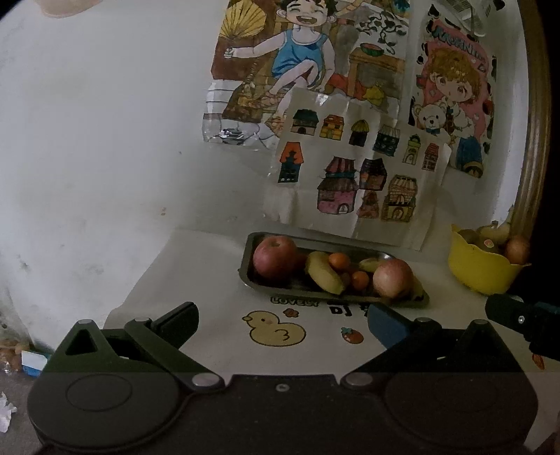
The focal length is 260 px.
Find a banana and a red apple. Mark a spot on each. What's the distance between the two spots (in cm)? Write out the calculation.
Banana: pixel (317, 267), depth ~ 37.2 cm
Red apple: pixel (275, 256), depth ~ 37.1 cm
Difference across the image ~ 6.3 cm
Depth difference = 37.2 - 37.1 = 0.1 cm
Distance = sqrt(difference across the image**2 + depth difference**2) = sqrt(6.3**2 + 0.1**2) = 6.3 cm
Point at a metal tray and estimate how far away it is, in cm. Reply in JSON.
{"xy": [300, 286], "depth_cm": 37.5}
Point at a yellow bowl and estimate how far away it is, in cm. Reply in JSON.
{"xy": [487, 272], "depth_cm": 40.0}
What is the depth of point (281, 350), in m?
0.258
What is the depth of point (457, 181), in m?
0.510
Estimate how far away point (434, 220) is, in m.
0.542
